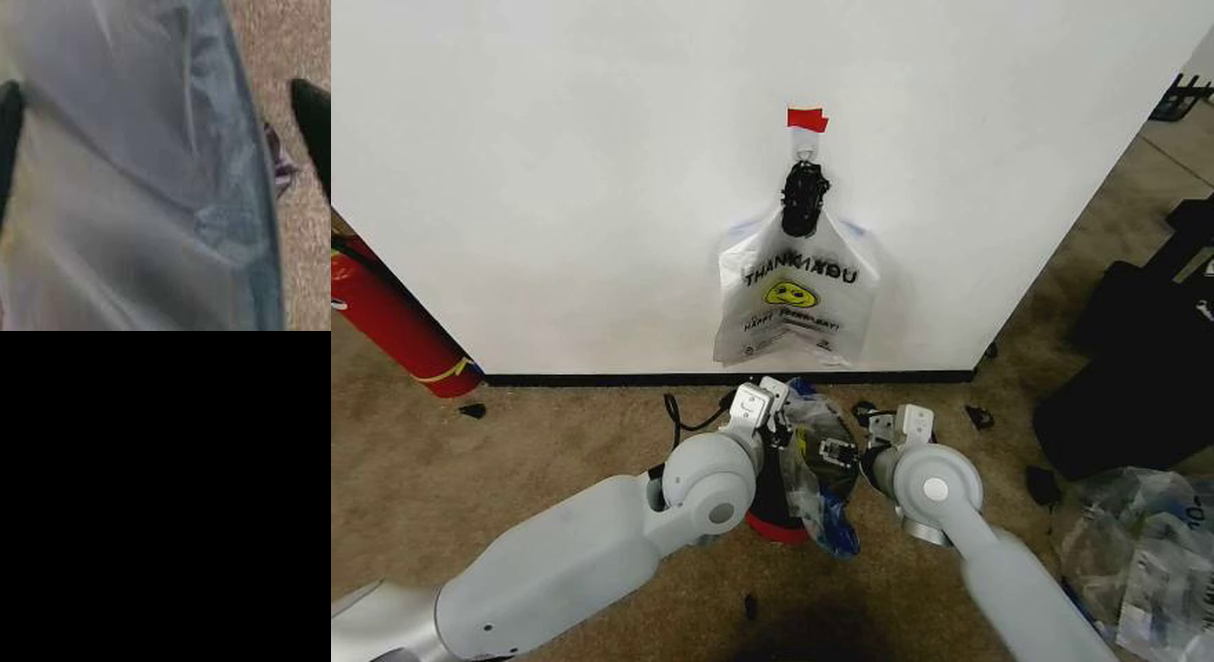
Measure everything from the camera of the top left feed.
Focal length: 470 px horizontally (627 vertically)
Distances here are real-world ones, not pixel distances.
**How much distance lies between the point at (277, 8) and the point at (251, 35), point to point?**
2.3 cm

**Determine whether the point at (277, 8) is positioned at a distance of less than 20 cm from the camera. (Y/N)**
N

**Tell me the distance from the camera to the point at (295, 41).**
33.4 cm

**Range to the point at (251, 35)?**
33.9 cm

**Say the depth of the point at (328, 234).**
32.9 cm

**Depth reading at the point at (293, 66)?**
33.5 cm

